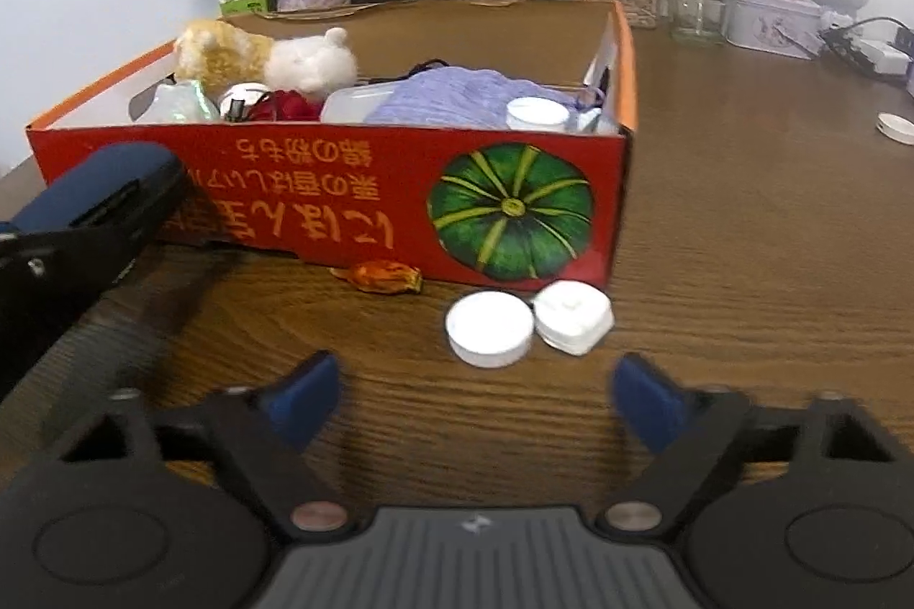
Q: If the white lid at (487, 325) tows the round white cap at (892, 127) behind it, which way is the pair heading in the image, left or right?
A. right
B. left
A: B
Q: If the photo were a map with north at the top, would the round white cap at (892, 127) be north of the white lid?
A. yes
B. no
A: A
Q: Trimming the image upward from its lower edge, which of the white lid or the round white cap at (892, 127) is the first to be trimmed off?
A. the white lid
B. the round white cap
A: A
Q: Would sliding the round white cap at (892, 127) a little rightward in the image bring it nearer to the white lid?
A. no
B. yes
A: A
